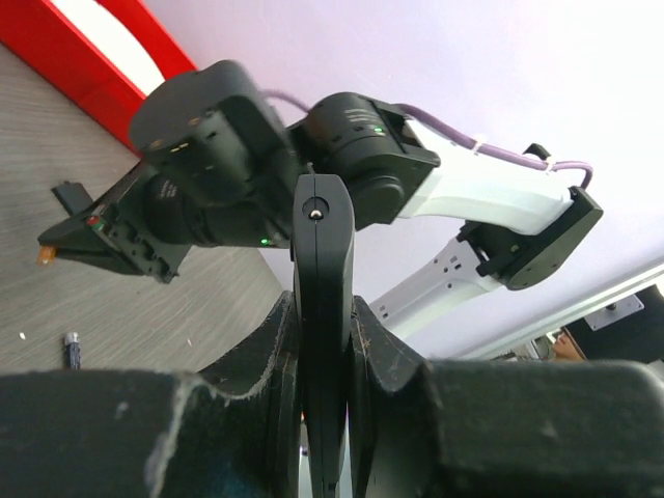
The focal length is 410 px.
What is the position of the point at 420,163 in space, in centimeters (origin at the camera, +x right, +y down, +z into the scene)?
(5.3, -5.4, 24.9)

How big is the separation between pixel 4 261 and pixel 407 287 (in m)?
0.383

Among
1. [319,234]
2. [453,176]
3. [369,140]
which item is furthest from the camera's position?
[453,176]

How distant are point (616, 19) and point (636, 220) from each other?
0.365m

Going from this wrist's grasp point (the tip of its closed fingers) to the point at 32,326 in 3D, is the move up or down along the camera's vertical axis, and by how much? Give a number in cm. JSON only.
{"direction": "down", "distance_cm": 3.9}

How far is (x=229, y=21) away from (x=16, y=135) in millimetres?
506

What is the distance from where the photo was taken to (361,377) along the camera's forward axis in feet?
0.249

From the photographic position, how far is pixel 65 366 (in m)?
0.313

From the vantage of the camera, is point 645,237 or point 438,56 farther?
point 645,237

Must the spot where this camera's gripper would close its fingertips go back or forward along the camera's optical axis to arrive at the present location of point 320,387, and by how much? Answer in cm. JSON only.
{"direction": "back", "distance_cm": 4.8}

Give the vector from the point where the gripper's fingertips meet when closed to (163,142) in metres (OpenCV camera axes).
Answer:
(-0.078, -0.070, 0.045)

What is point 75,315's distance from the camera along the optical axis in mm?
344

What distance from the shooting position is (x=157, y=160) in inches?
7.89

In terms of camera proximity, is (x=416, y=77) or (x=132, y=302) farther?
(x=416, y=77)

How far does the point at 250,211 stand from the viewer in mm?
254

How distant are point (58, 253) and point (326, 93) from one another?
588 mm

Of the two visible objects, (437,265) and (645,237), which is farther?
(645,237)

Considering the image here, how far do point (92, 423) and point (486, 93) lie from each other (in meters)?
0.836

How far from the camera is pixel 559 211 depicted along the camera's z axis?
0.363 m

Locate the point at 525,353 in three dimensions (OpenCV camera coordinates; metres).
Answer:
(0.474, 0.251, 0.996)

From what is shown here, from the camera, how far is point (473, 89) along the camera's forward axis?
2.457ft

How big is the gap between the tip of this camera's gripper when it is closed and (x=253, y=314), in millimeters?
513

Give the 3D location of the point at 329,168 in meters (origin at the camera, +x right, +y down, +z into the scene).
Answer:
(-0.002, -0.049, 0.242)

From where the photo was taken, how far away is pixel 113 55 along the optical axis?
23.36 inches

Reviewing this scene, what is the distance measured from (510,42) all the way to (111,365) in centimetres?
78.8

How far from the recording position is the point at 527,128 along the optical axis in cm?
75.6

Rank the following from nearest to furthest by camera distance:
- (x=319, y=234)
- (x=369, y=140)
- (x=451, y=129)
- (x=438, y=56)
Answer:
(x=319, y=234) → (x=369, y=140) → (x=451, y=129) → (x=438, y=56)
